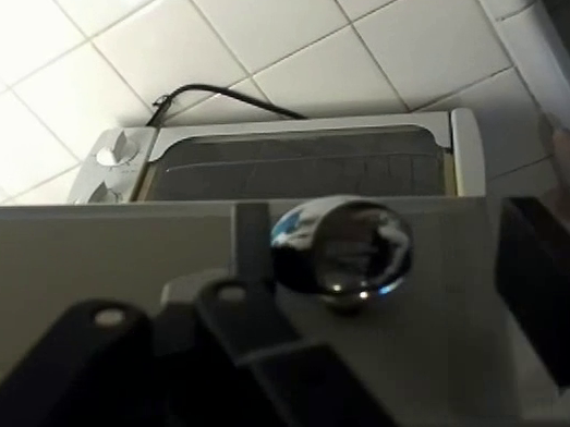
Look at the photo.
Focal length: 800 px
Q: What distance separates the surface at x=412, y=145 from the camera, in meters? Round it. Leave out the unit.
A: 0.72
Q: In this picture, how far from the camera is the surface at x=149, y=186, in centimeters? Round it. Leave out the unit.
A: 73
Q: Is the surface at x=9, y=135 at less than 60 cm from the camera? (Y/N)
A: N
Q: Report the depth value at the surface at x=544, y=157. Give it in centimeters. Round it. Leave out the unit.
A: 79
